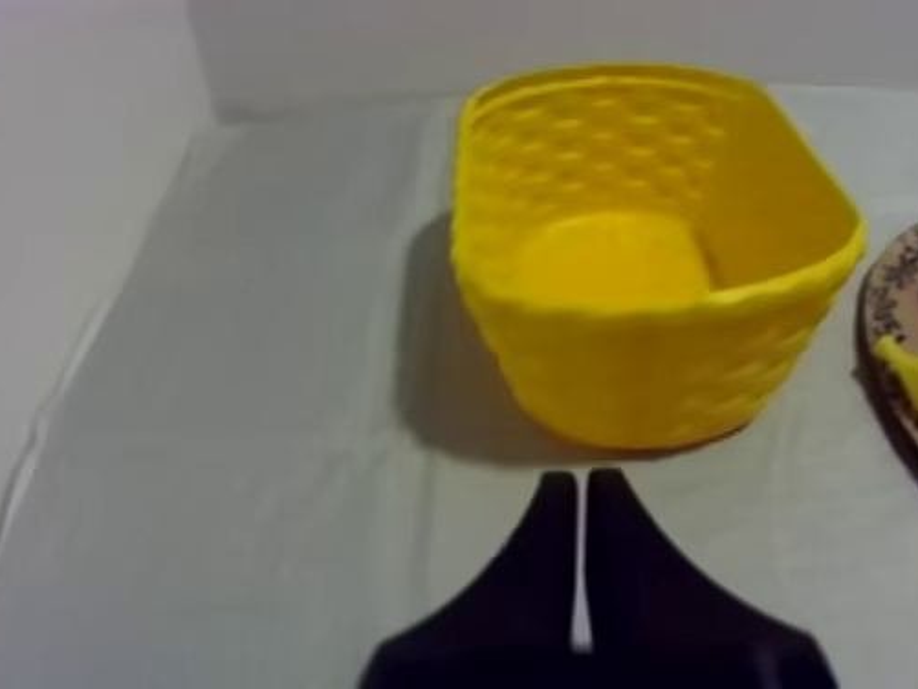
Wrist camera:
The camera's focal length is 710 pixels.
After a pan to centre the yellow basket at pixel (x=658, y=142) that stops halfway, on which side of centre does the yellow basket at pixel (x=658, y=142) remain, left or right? Right.
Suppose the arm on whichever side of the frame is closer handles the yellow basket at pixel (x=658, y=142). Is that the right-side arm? Yes.
